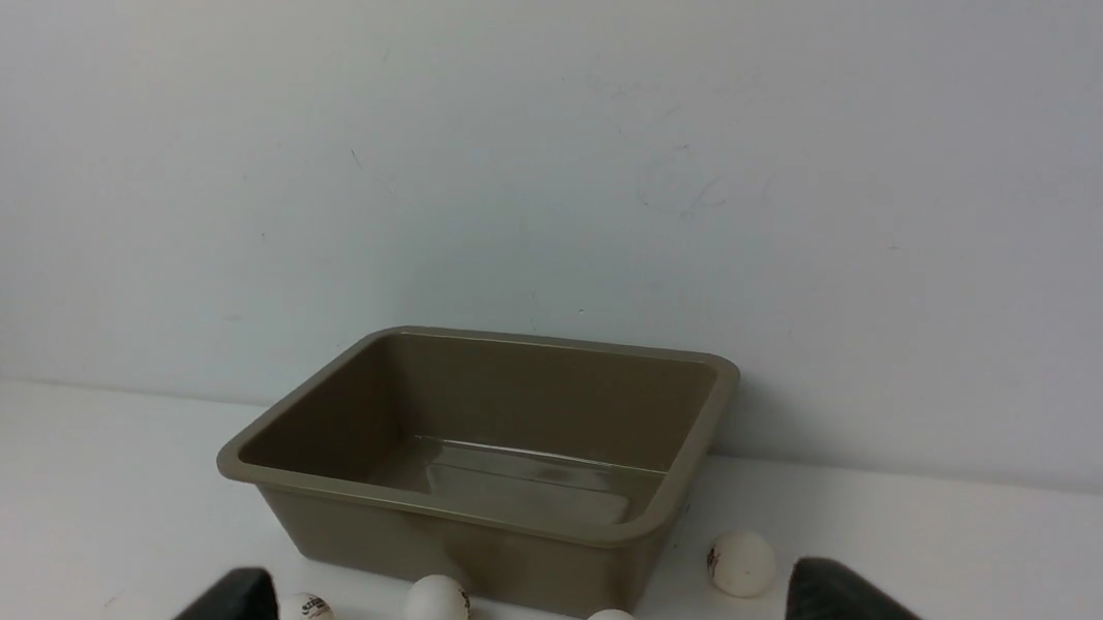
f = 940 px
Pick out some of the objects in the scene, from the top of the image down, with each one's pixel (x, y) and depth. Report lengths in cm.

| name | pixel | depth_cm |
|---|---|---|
| brown plastic bin | [547, 473] | 71.8 |
| white ping pong ball | [739, 563] | 56.1 |

